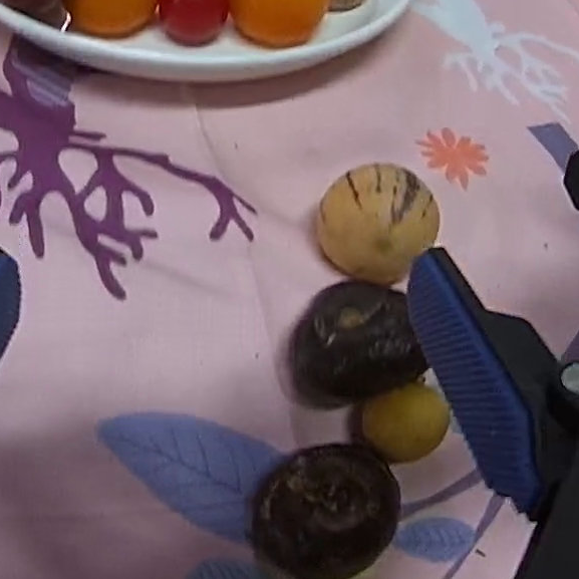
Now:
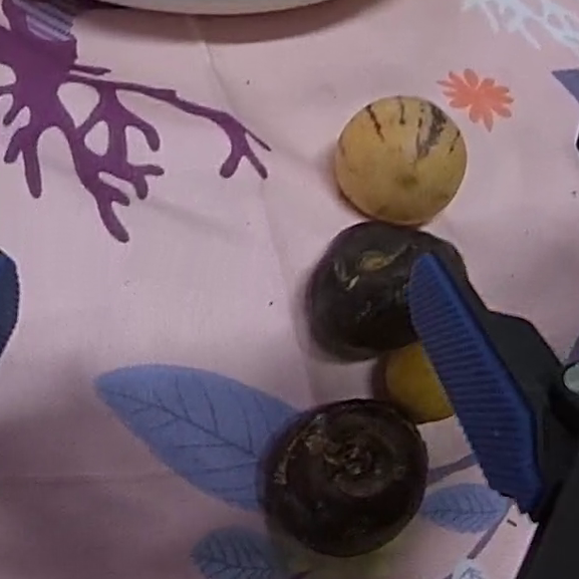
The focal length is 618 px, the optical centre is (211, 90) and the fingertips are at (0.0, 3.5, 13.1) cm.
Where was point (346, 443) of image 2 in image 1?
[324, 482]
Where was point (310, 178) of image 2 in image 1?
[294, 238]
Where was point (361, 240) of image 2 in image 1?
[340, 298]
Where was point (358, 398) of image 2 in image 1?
[336, 443]
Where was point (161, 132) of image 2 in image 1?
[155, 198]
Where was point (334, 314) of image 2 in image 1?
[314, 367]
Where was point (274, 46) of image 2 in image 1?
[262, 110]
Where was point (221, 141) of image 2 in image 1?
[211, 206]
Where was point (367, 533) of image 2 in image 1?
[344, 562]
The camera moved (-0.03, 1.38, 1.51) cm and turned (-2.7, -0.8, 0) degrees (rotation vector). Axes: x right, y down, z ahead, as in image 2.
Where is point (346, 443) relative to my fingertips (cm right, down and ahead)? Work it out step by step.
Same point in image 1: (324, 482)
Lens distortion: large, but it mostly cancels out here
Corrected for the turn = (324, 482) rotated by (2.7, 0.8, 0) degrees = (330, 443)
Shift in x = 330 - 346 = -16 px
Pixels from centre = 330 - 211 = 119 px
Depth = (focal length × move right - pixels from centre × move ahead) / shift = (618 × (-0.03) - 119 × 1.51) / (-16) = (-18.54 - 179.69) / (-16) = -198.23 / (-16) = 12.4 cm
Right of the camera ≈ 3.1 cm
Down from the camera ≈ 8.2 cm
From the fingertips = (right, down, depth) - fingertips = (3.1, 8.2, 12.4) - (0.0, 3.5, 13.1) = (3.1, 4.7, -0.7) cm
Is that point where the fingertips would close? no
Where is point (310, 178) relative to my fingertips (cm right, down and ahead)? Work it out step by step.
Same point in image 1: (294, 238)
Lens distortion: too large to triangulate
Estimated depth ≈ 20.2 cm
Right of the camera = (x - centre x) × depth / focal length = (310 - 211) × 20.2 / 618 = 3.2 cm
Down from the camera = (y - centre y) × depth / focal length = (178 - 90) × 20.2 / 618 = 2.9 cm
From the fingertips = (right, down, depth) - fingertips = (3.2, 2.9, 20.2) - (0.0, 3.5, 13.1) = (3.2, -0.6, 7.1) cm
Is that point where the fingertips would close? no
